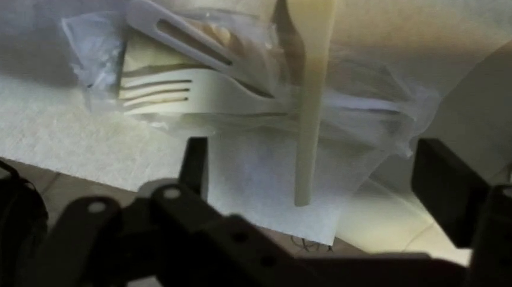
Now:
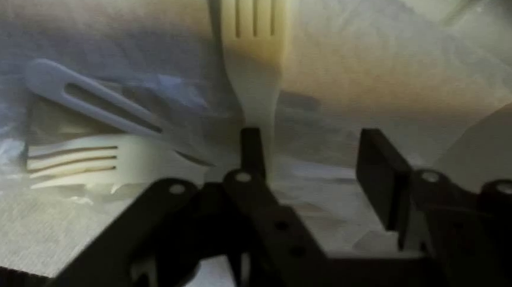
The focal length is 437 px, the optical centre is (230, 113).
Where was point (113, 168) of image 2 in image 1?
[185, 99]
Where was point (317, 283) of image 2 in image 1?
on the gripper
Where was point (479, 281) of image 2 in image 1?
on the gripper
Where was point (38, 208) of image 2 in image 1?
[121, 130]
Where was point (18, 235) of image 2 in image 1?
[104, 153]
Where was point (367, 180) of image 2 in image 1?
on the gripper
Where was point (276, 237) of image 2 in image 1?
on the gripper
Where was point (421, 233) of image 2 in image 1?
on the gripper
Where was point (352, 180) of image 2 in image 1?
[376, 109]
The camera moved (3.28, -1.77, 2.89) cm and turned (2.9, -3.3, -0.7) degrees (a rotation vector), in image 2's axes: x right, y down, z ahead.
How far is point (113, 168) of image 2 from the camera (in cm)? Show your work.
Same point in image 1: (185, 99)
Lens distortion: small
Without the rotation = (185, 99) rotated by (-2.9, 3.3, 0.7) degrees = (210, 121)
Disparity in x = 210 − 113 = 97 px
Pixels from centre = 210 − 230 = -20 px
Depth = (focal length × move right − pixels from centre × move ahead) ÷ disparity = (437 × 3.28 − (-20) × 2.89) ÷ 97 = (1433.36 − (-57.8)) ÷ 97 = 1491.16 ÷ 97 = 15.4 cm
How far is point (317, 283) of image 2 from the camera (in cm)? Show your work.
Same point in image 1: it moves with the camera, so can't triangulate
Depth by eye ≈ 7.7 cm
